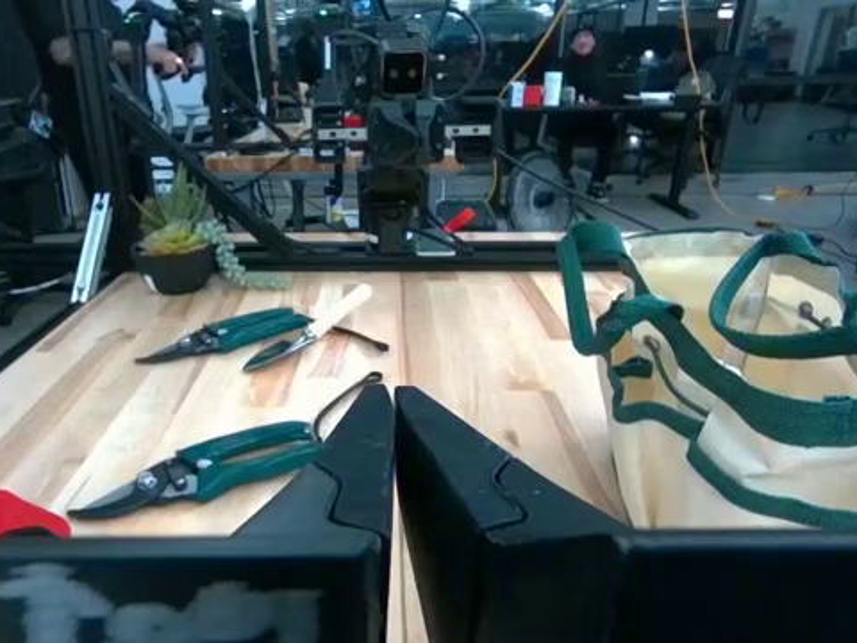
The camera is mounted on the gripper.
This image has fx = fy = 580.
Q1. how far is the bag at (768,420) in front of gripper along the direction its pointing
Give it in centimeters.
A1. 9.9 centimeters.

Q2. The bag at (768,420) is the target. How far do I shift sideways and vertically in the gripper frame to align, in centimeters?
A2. Right 15.2 centimeters, down 6.0 centimeters.

